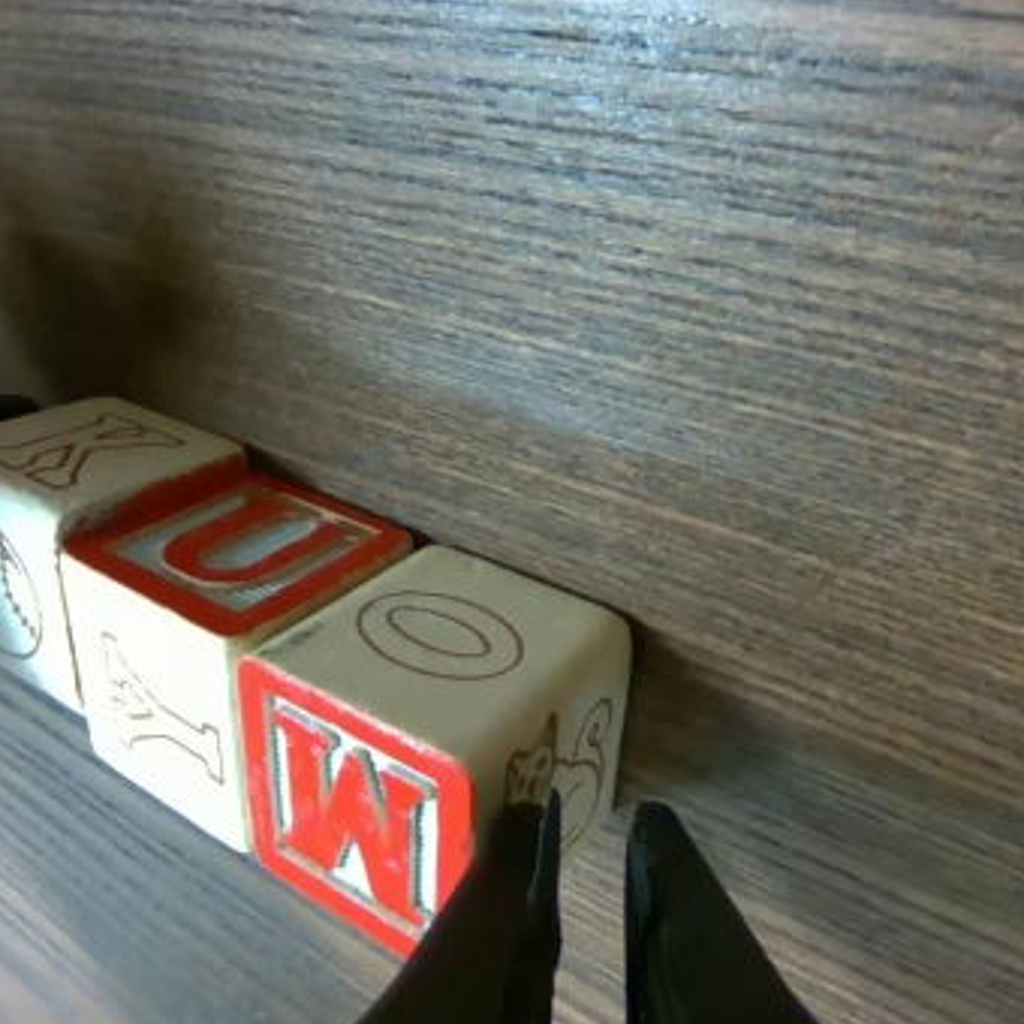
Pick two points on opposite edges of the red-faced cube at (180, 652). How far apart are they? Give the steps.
Real size ≈ 4.0 cm
Opposite edges: (119, 769), (273, 479)
Size in the image = √((273 - 119)² + (769 - 479)²) = 328 px
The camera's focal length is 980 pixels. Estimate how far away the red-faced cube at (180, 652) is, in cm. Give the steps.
Depth = focal length · real size / size in the image = 980 · 4.0 / 328 = 12.0 cm
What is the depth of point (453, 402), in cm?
11.3
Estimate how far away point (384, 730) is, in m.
0.090
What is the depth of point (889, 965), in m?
0.109
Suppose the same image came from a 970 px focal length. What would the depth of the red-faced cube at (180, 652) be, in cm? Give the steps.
Depth = focal length · real size / size in the image = 970 · 4.0 / 328 = 11.8 cm
